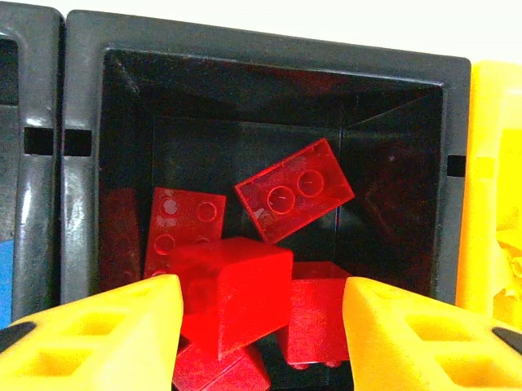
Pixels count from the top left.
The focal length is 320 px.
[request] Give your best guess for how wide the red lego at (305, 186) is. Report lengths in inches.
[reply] 1.2
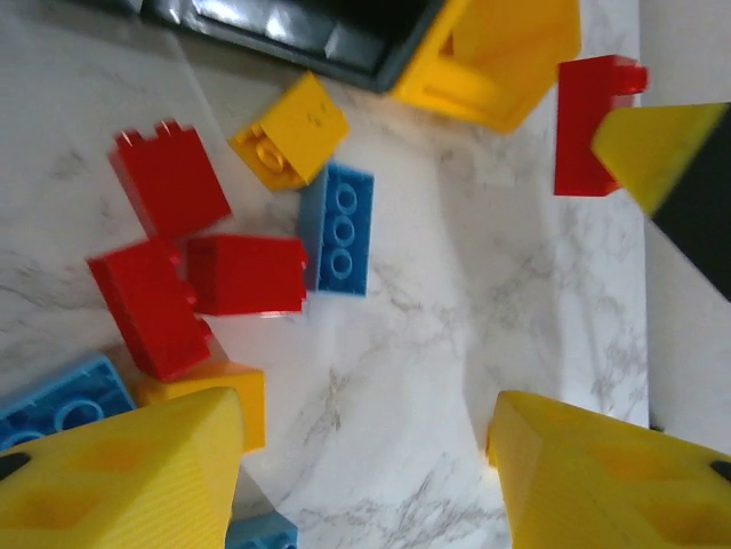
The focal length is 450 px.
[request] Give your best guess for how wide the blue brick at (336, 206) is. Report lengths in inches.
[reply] 1.4
